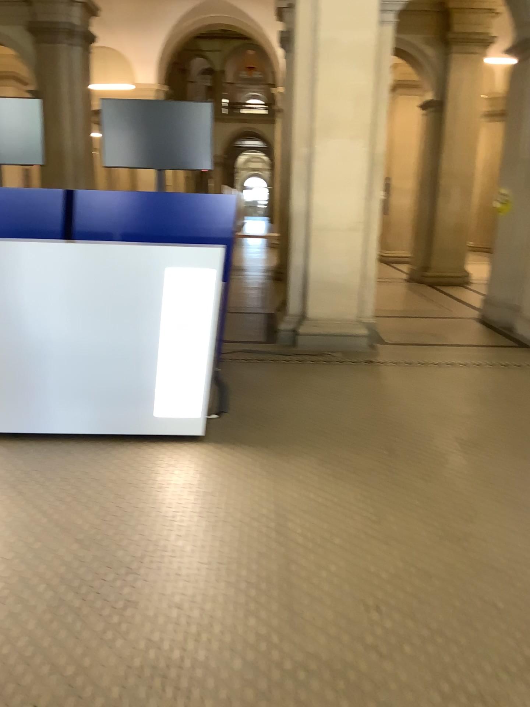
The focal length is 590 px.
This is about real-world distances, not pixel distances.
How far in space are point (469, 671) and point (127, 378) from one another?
231 centimetres

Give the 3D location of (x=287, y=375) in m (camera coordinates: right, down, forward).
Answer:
(0.17, 0.20, 4.86)

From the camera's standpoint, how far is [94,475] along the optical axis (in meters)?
3.08

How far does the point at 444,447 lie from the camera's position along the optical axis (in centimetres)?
355

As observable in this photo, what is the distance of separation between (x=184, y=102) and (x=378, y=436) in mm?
3214

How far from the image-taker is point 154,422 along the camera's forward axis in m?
3.51

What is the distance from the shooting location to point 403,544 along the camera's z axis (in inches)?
99.1

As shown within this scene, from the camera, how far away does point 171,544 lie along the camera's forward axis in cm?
247

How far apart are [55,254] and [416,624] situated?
2.54 meters

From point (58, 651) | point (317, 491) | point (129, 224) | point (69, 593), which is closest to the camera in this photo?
point (58, 651)

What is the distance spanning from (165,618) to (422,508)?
4.46ft

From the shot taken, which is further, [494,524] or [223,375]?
[223,375]

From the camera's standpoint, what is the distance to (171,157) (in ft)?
15.9

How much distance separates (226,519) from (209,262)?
4.60ft

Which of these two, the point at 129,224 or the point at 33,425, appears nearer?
the point at 33,425

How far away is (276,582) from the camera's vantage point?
224 centimetres

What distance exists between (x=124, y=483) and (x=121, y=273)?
1133 mm

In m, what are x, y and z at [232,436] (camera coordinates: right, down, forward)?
(-0.21, 0.52, 3.63)

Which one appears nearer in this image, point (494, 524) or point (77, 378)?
point (494, 524)

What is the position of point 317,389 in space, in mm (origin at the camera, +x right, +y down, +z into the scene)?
(396, 293, 4535)

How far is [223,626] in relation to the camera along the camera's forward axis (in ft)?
6.57

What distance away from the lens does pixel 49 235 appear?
4.67m

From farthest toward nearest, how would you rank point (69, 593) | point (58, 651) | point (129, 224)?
point (129, 224), point (69, 593), point (58, 651)
